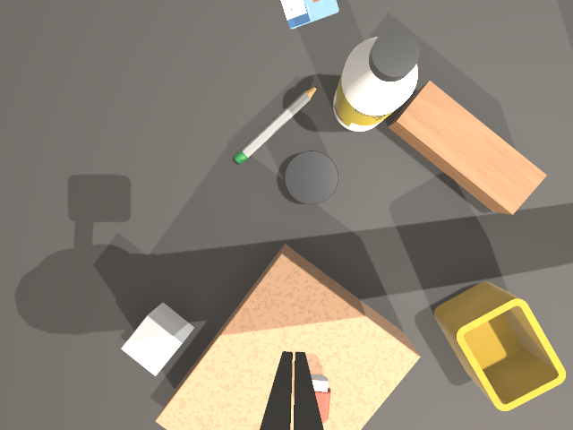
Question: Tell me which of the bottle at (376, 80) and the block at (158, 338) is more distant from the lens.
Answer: The block

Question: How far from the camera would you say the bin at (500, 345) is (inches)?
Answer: Around 16.9 inches

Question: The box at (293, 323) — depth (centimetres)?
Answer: Around 37.7 centimetres

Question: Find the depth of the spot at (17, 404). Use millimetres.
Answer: Around 463 millimetres

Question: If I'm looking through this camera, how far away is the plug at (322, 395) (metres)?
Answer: Around 0.368 metres

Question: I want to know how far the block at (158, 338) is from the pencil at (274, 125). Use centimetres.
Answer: Around 24.7 centimetres

